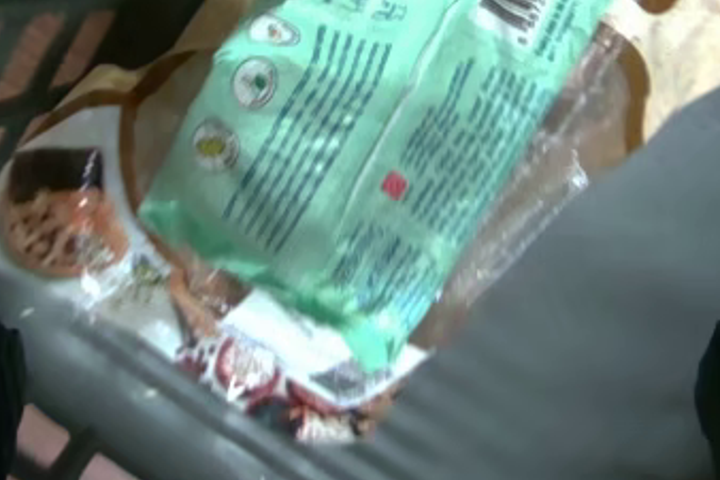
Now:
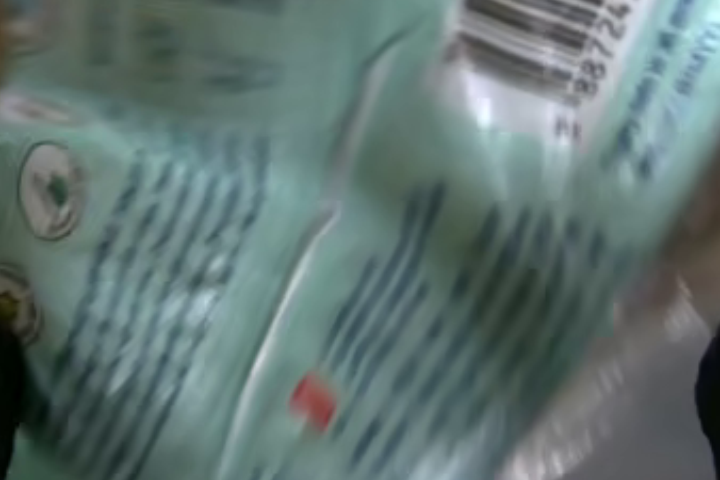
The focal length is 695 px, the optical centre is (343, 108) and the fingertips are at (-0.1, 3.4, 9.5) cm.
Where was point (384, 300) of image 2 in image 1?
[437, 124]
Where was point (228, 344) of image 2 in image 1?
[348, 162]
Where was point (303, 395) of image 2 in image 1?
[388, 182]
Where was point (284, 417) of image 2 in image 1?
[377, 195]
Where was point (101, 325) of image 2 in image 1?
[274, 156]
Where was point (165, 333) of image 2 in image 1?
[311, 159]
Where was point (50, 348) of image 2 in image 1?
[240, 170]
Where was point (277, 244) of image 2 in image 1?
[383, 105]
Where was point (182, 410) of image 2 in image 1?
[316, 202]
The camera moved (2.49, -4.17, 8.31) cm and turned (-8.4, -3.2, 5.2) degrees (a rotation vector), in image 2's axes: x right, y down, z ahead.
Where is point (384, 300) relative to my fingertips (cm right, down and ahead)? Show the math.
In image 1: (437, 124)
Lens distortion: small
Corrected for the turn = (437, 124) rotated by (8.4, 3.2, -5.2) degrees = (474, 11)
Shift in y = 11 - 300 = -289 px
Pixels from centre = 11 - 108 = -97 px
Depth = (focal length * move down - pixels from centre * move ahead) / shift = (695 * (-4.17) - (-97) * 8.31) / (-289) = (-2898.15 - (-806.07)) / (-289) = -2092.08 / (-289) = 7.2 cm
Right of the camera = (x - centre x) * depth / focal length = (384 - 343) * 7.2 / 695 = 0.4 cm
Down from the camera = (y - centre y) * depth / focal length = (300 - 108) * 7.2 / 695 = 2.0 cm
Offset = (right, down, depth) - fingertips = (0.4, 2.0, 7.2) - (-0.1, 3.4, 9.5) = (0.5, -1.4, -2.3) cm
Would closing now pinch that exact spot? no
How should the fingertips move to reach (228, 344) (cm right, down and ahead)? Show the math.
In image 1: (348, 162)
Lens distortion: small
Corrected for the turn = (348, 162) rotated by (8.4, 3.2, -5.2) degrees = (387, 58)
Shift in y = 58 - 344 = -286 px
Pixels from centre = 58 - 108 = -50 px
Depth = (focal length * move down - pixels from centre * move ahead) / shift = (695 * (-4.17) - (-50) * 8.31) / (-286) = (-2898.15 - (-415.5)) / (-286) = -2482.65 / (-286) = 8.7 cm
Right of the camera = (x - centre x) * depth / focal length = (228 - 343) * 8.7 / 695 = -1.4 cm
Down from the camera = (y - centre y) * depth / focal length = (344 - 108) * 8.7 / 695 = 3.0 cm
Offset = (right, down, depth) - fingertips = (-1.4, 3.0, 8.7) - (-0.1, 3.4, 9.5) = (-1.3, -0.4, -0.8) cm
Would closing now pinch that exact spot? yes
